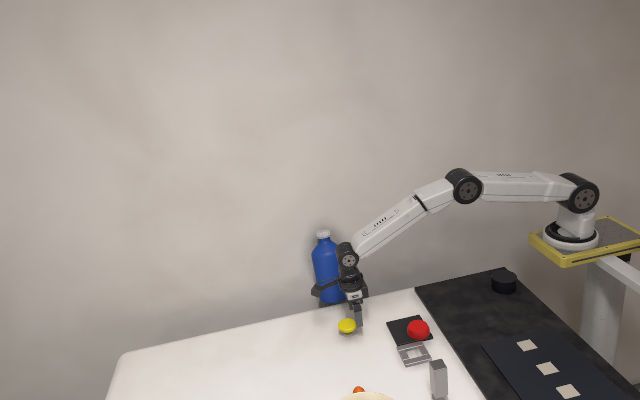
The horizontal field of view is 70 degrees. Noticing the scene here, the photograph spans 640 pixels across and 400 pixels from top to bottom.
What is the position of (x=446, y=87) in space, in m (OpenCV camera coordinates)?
(0.373, -0.332, 1.351)

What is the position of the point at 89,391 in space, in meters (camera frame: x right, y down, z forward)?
(-0.768, 0.638, 1.524)

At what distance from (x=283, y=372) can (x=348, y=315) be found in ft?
0.89

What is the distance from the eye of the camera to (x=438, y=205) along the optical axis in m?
1.14

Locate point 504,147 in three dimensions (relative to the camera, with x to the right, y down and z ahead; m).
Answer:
(0.588, -0.167, 1.459)

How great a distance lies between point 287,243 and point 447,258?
1.844 feet

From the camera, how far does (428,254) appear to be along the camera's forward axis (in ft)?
5.12

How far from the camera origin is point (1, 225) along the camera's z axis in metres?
1.27

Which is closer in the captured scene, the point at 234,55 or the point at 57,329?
the point at 234,55

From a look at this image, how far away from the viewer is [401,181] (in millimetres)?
1439

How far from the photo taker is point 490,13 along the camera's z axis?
1.29 m

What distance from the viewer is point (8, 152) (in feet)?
3.95

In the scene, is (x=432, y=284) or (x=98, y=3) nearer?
(x=98, y=3)

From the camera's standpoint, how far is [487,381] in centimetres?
104.4

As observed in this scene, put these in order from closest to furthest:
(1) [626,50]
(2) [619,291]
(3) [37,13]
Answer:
(3) [37,13] < (2) [619,291] < (1) [626,50]

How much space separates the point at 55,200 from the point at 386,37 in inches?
40.34

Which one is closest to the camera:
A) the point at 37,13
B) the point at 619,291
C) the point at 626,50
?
the point at 37,13

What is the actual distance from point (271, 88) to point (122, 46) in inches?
15.34

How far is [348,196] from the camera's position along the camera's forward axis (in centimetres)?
142.6

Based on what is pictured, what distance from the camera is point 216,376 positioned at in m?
1.20

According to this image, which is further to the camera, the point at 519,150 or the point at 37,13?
the point at 519,150

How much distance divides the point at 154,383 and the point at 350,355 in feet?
1.72

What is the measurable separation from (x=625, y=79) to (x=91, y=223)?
168.7 cm
